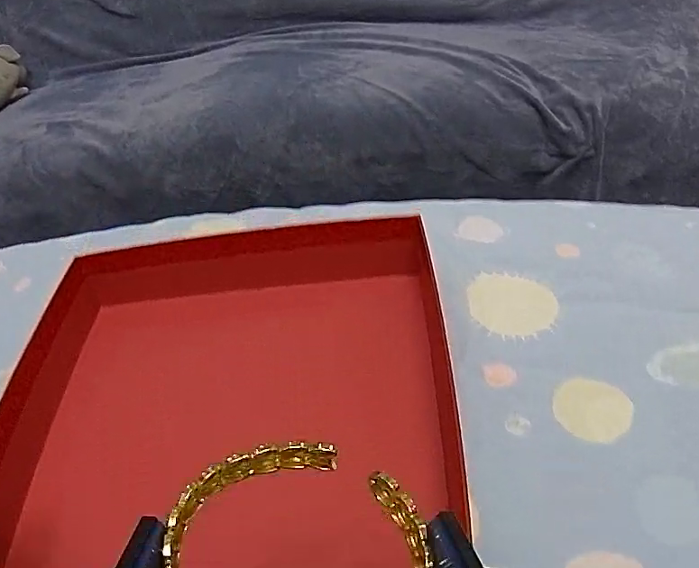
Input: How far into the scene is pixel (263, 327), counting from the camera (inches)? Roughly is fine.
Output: About 14 inches.
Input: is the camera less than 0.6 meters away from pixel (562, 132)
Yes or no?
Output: no
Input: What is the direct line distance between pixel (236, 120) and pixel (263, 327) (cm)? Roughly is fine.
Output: Straight line: 57 centimeters.
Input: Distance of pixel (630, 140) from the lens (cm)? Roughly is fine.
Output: Estimated at 79 centimeters.
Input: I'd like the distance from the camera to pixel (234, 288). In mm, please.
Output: Around 382 millimeters.
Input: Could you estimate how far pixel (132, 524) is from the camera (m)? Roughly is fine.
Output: It's roughly 0.25 meters from the lens.
